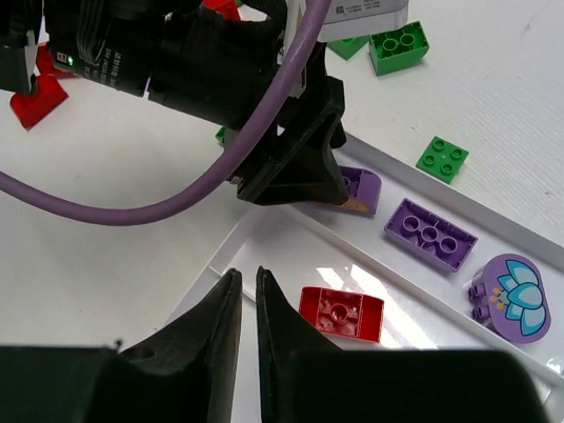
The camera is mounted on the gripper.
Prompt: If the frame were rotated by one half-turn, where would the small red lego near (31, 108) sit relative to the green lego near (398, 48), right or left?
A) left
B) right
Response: B)

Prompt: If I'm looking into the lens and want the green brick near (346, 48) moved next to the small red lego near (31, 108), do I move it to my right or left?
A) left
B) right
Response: B)

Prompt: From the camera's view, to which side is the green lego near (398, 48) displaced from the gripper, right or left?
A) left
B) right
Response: B)

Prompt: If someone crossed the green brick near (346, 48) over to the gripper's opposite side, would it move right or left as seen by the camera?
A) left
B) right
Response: A)

